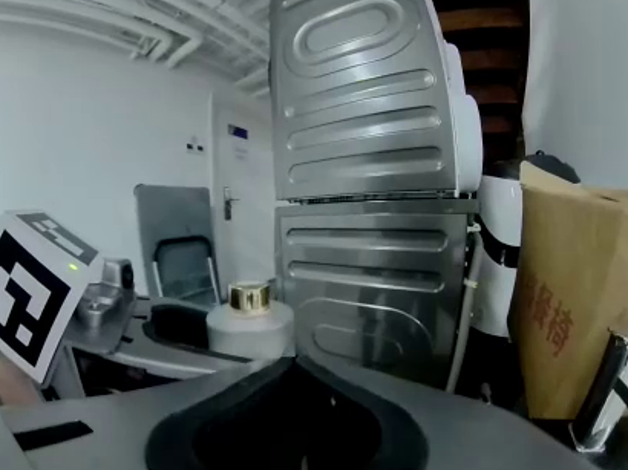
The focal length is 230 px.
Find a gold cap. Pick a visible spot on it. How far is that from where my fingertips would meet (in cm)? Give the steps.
Where the fingertips would meet: pixel (279, 354), depth ≈ 10.7 cm
Gold cap: pixel (247, 297), depth ≈ 16.0 cm
Ahead = object depth − fingertip depth = 16.0 − 10.7 = 5.3 cm
Right of the fingertips ≈ -2.6 cm
Down from the fingertips ≈ -1.6 cm
Distance = √(ahead² + right² + down²) = √(5.3² + (-2.6)² + (-1.6)²) = 6.1 cm
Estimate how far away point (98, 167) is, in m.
1.246
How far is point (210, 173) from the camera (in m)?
2.038
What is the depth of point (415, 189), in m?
0.454
